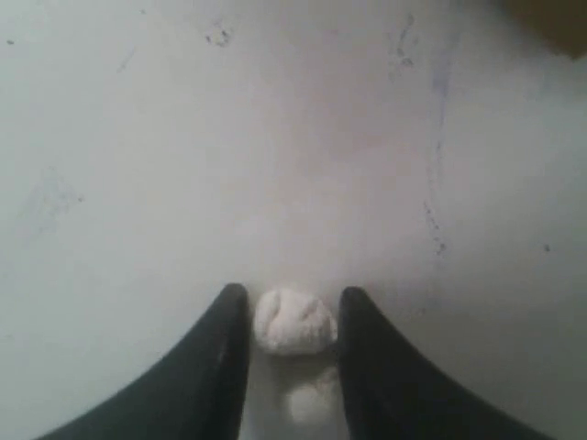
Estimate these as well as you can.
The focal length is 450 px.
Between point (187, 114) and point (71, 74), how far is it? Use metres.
Around 0.030 m.
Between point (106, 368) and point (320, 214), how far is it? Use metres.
Around 0.070 m.
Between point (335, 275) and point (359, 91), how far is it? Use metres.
Around 0.050 m.
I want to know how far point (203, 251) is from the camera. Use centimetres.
The camera is 12.0 cm from point (203, 251).
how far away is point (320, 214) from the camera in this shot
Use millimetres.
Looks like 122 mm.
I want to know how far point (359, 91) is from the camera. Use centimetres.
It's 11.9 cm away.
